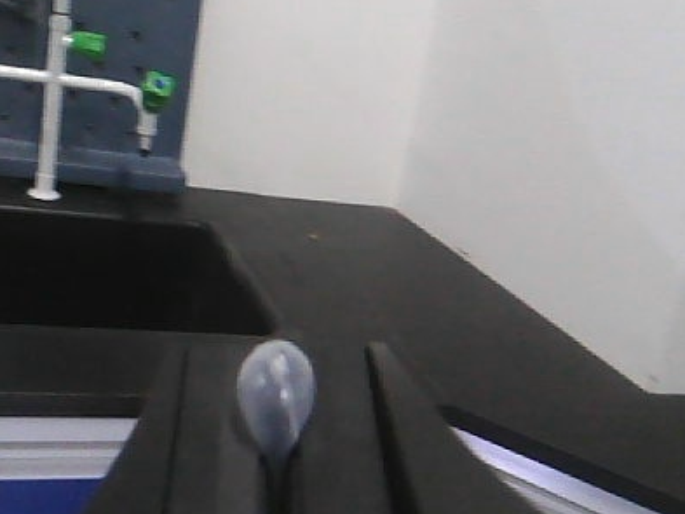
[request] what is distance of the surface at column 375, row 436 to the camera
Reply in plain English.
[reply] The surface at column 375, row 436 sits about 0.10 metres away.
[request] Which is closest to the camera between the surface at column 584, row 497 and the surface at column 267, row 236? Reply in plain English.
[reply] The surface at column 584, row 497 is in front.
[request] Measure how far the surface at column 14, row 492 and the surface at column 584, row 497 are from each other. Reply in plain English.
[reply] Looks like 0.51 metres.
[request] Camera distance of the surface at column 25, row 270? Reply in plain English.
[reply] Approximately 1.24 metres.
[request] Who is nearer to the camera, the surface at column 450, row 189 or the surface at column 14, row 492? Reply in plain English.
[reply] The surface at column 14, row 492 is closest.
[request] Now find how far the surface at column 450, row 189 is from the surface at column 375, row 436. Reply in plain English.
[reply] It's about 1.39 metres.
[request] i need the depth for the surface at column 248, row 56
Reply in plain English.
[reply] The depth is 1.46 metres.
